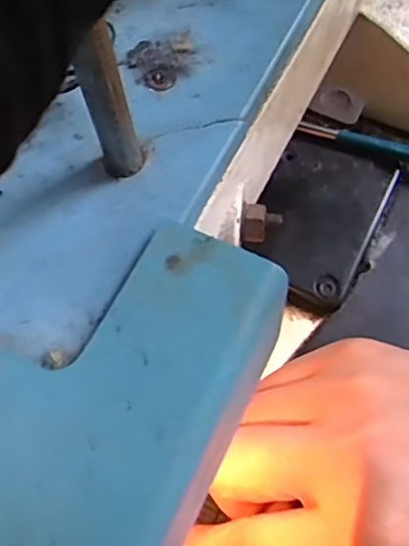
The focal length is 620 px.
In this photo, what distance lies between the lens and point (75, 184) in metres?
0.147

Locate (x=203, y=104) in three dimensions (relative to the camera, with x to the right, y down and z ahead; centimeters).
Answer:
(0.0, -4.2, 15.4)

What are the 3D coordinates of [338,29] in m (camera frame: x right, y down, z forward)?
(0.048, -0.087, 0.211)

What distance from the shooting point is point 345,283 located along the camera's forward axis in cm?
25.0

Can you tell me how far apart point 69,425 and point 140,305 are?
0.085ft

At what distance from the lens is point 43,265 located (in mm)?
140

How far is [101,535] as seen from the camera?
11.4 cm

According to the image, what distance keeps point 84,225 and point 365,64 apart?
0.175 metres

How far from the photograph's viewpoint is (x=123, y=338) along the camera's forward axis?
128mm

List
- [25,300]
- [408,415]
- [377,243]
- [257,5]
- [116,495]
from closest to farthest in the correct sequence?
1. [116,495]
2. [25,300]
3. [257,5]
4. [408,415]
5. [377,243]

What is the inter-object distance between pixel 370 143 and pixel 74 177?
162 millimetres

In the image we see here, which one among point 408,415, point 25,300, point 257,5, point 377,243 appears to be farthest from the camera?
point 377,243

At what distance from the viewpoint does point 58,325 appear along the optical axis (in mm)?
134

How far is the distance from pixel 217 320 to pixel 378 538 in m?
0.083

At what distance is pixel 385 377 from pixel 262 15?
11.6 cm

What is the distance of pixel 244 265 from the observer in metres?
0.131

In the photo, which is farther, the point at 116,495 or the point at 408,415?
the point at 408,415

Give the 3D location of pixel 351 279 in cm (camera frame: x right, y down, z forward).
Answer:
(6.0, 0.3, 25.1)

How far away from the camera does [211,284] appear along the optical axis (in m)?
0.131

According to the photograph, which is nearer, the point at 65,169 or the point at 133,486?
the point at 133,486

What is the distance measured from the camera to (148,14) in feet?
0.543
